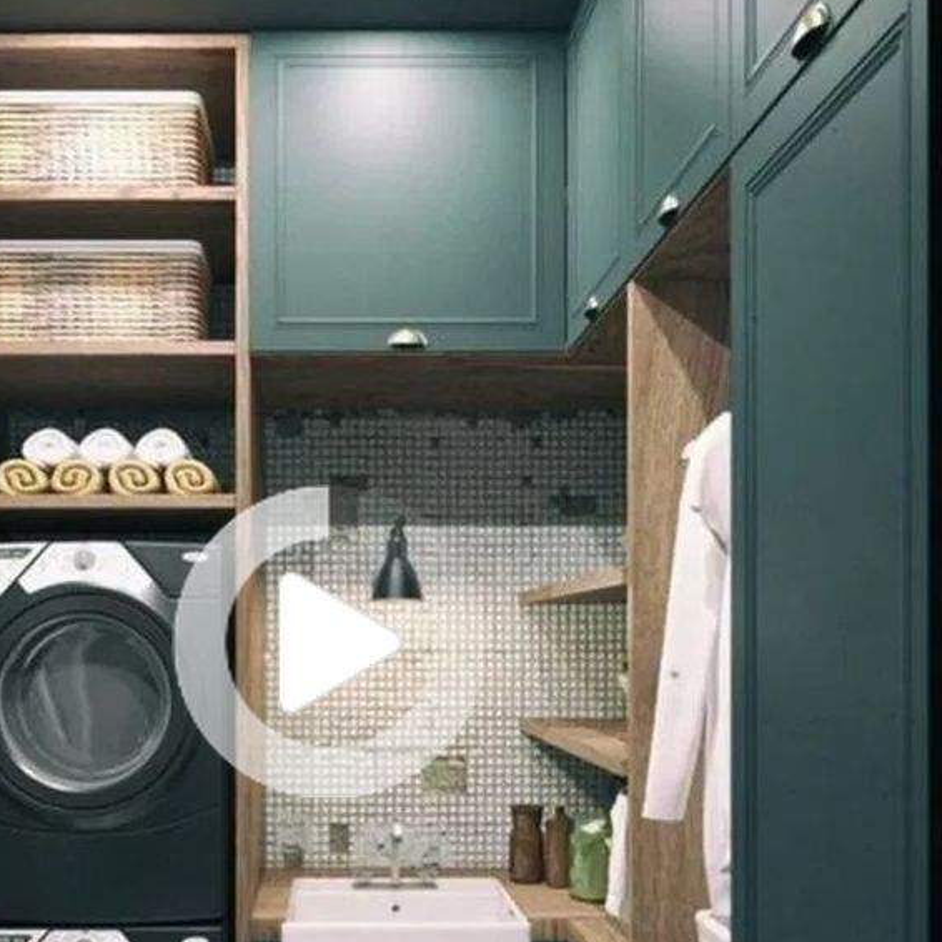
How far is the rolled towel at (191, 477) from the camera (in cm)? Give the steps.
Endpoints: (162, 479), (217, 479)
Physical size ≈ 12.0 cm
Size in the image = 217 - 162 = 55 px
Focal length ≈ 1260 px
Distance = focal length * physical size / size in the image = 1260 * 12.0 / 55 = 274.9 cm
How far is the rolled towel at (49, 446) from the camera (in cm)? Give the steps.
Endpoints: (20, 449), (78, 449)
Physical size ≈ 12.7 cm
Size in the image = 78 - 20 = 58 px
Distance = focal length * physical size / size in the image = 1260 * 12.7 / 58 = 275.9 cm
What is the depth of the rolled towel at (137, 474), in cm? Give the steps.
Endpoints: (106, 477), (161, 478)
Physical size ≈ 12.1 cm
Size in the image = sqrt((161 - 106)^2 + (478 - 477)^2) = 55 px
Distance = focal length * physical size / size in the image = 1260 * 12.1 / 55 = 277.2 cm
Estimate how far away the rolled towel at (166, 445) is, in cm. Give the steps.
Endpoints: (134, 454), (192, 454)
Physical size ≈ 12.7 cm
Size in the image = 192 - 134 = 58 px
Distance = focal length * physical size / size in the image = 1260 * 12.7 / 58 = 275.9 cm
